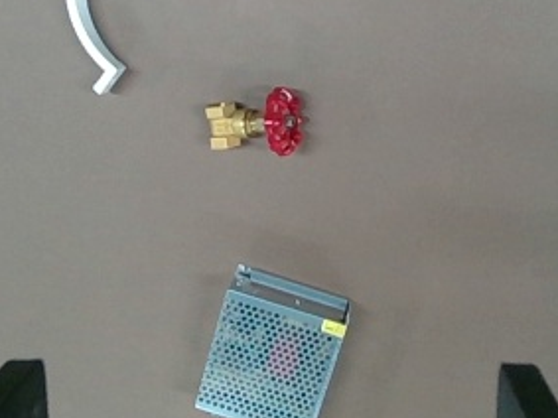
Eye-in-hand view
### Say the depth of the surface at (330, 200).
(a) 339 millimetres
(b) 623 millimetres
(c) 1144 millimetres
b

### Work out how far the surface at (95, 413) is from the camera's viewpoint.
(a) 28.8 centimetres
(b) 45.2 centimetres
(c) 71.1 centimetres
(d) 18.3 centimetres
c

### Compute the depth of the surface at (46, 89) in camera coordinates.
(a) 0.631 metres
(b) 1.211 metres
a

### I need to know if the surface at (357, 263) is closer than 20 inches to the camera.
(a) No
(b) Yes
a

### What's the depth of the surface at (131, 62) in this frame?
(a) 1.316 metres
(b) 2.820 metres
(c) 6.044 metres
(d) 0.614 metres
d

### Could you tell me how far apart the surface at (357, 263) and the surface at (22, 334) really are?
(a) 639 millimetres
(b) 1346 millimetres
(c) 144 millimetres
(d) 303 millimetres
d

